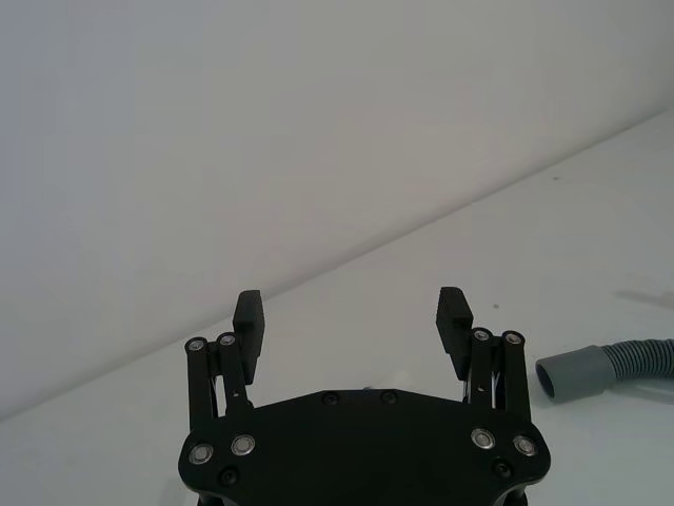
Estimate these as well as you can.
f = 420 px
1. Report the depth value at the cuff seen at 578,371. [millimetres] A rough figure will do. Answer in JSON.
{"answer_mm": 243}
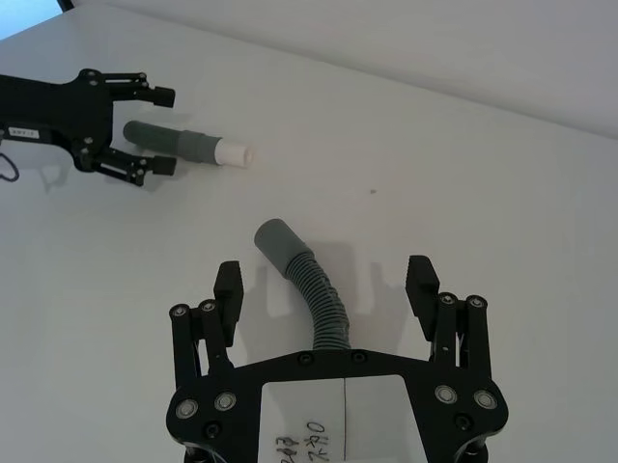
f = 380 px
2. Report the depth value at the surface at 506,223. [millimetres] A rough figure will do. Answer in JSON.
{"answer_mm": 287}
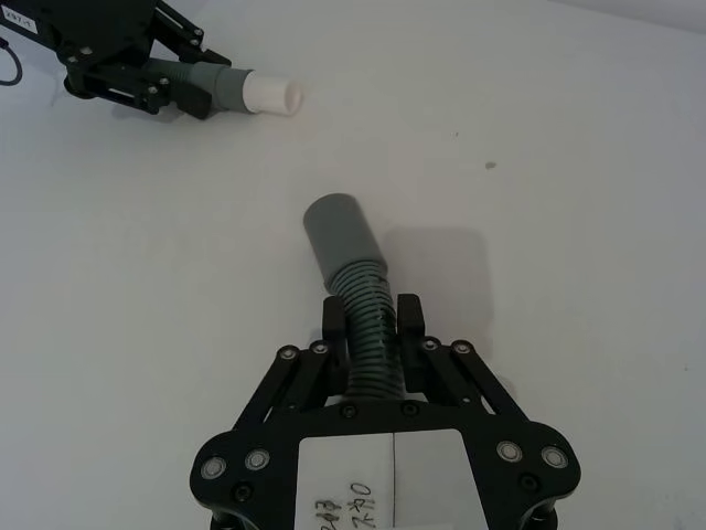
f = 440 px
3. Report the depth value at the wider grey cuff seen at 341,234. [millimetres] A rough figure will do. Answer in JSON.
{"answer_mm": 189}
